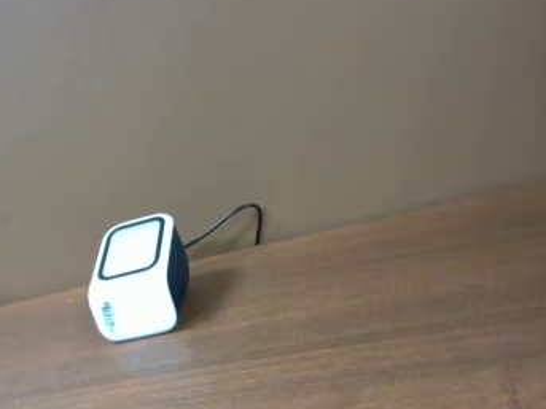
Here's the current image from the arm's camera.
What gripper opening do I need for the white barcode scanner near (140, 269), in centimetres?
Approx. 10.7 centimetres.

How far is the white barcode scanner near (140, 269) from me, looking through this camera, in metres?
Approx. 0.523 metres.

